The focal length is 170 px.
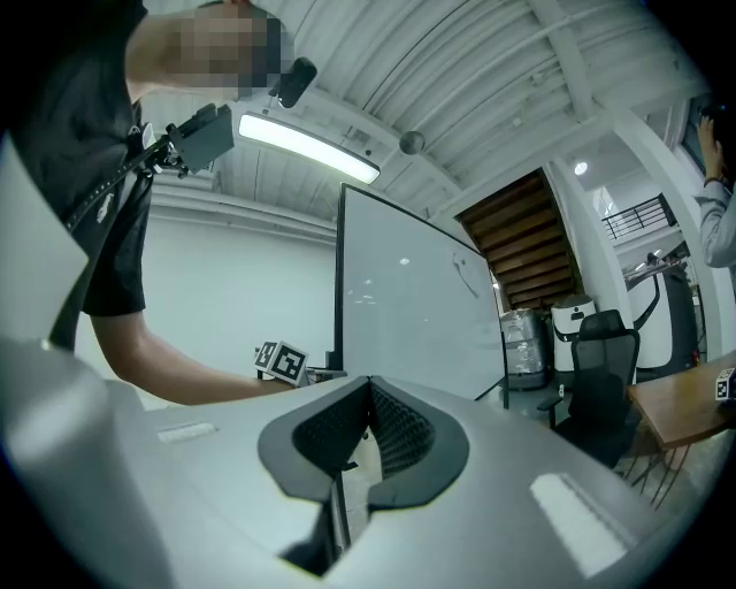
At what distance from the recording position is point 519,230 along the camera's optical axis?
179.1cm

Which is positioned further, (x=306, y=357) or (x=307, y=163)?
(x=307, y=163)

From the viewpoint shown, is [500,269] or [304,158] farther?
[500,269]

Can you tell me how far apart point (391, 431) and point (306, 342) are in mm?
2137

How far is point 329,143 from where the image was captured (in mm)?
1054

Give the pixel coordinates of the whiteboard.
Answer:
[408,310]

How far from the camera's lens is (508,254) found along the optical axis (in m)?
2.106

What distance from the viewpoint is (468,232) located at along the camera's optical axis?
216.2 centimetres

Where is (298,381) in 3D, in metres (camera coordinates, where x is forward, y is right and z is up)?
(0.281, -0.128, -0.161)

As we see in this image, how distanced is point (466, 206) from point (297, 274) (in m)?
2.266

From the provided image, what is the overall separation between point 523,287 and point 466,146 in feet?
7.459

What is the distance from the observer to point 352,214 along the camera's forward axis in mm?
567

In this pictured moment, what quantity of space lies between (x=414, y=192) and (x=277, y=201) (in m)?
1.749

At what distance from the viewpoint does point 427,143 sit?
130.0 cm

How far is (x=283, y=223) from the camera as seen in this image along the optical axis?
1908 millimetres

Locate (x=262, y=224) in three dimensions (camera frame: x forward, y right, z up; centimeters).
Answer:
(197.8, -139.2, 87.8)

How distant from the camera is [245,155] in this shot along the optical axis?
125.8 centimetres

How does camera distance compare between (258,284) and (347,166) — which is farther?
(258,284)
